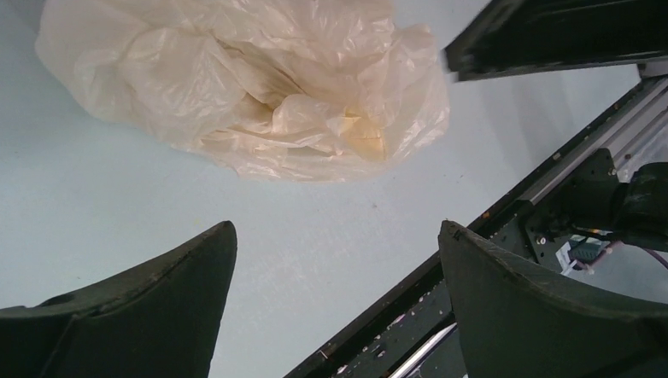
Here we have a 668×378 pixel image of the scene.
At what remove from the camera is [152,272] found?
3.67 inches

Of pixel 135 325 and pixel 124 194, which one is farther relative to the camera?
pixel 124 194

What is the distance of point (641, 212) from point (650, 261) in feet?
0.965

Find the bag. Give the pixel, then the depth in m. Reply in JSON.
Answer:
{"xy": [260, 81], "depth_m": 0.244}

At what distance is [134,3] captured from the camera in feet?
0.644

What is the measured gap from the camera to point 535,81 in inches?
18.07

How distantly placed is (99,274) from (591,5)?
33.4cm

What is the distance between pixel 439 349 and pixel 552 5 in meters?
0.372

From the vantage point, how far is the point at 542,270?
94 millimetres

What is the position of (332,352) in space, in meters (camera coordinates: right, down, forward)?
(-0.001, 0.161, 0.362)

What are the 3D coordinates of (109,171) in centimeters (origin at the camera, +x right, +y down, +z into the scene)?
(-16.8, -1.3, 27.6)

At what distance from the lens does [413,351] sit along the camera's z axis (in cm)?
40.0

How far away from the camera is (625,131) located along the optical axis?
539 mm

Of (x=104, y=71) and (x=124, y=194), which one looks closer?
(x=104, y=71)

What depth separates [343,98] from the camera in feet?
0.819

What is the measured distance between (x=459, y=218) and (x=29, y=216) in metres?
0.394

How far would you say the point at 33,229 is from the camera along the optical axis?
260mm
